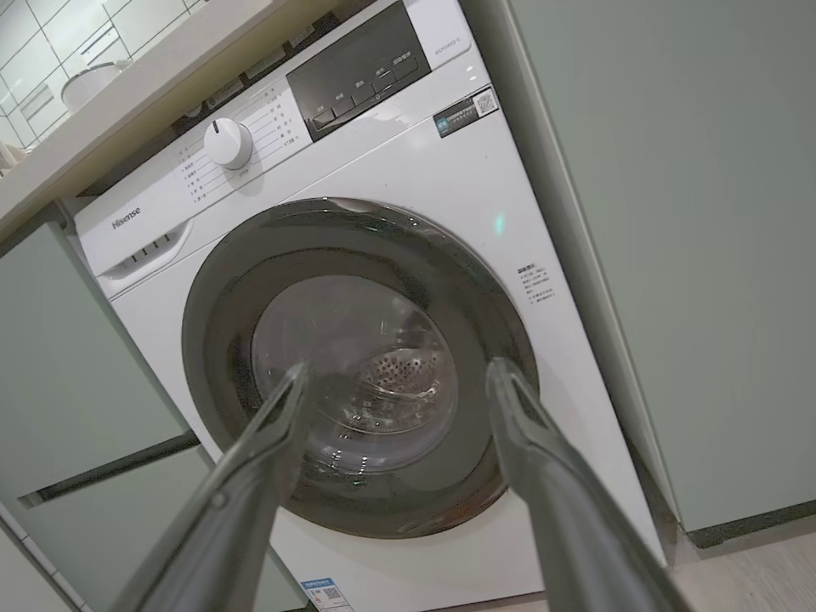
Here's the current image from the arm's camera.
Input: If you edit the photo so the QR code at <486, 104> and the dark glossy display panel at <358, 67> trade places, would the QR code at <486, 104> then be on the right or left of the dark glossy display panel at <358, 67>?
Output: Left.
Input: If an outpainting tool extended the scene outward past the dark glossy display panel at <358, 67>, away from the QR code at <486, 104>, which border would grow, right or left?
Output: Left.
